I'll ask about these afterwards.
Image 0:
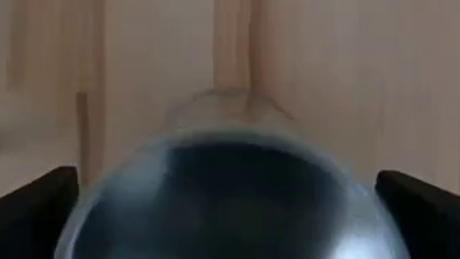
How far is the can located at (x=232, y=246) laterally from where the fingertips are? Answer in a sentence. I'd say 0.3 cm to the left.
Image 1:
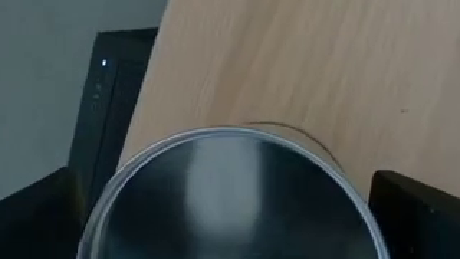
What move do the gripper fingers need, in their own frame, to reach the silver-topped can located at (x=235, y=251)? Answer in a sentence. Move the gripper 0.2 cm to the left, 0.4 cm down and 1.6 cm back.
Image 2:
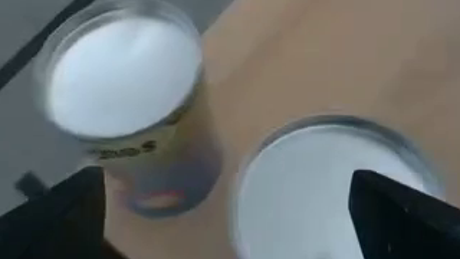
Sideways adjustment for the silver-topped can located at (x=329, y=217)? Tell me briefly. Just about 3.1 cm to the right.
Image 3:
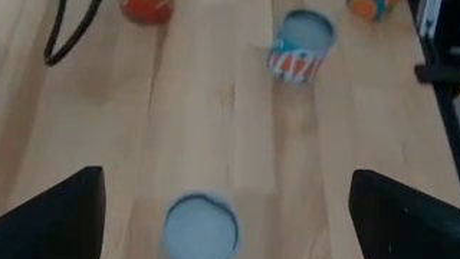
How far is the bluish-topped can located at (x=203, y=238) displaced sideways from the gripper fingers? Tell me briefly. Probably 0.5 cm to the left.
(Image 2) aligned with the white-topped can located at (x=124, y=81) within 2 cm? Nope.
